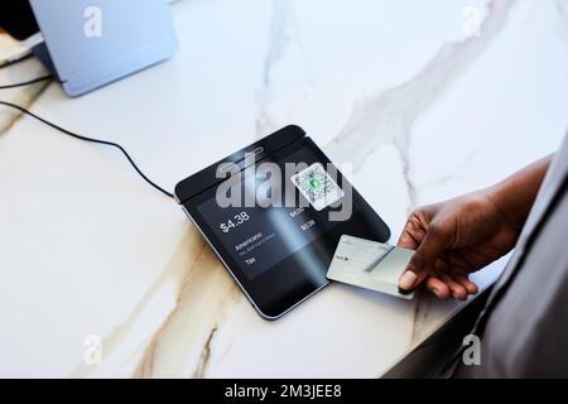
1. With the gripper opened to 200 millimetres, will the touchscreen display fit between the fingers?
Yes
2. If you measured straight from the black tablet at x=277, y=216 to the credit card at x=370, y=265 with a ruler, what would you get, in millimeters? No need to be exact.
113 millimetres or so.
3. Could a parallel gripper set to 400 millimetres close around the black tablet?
Yes
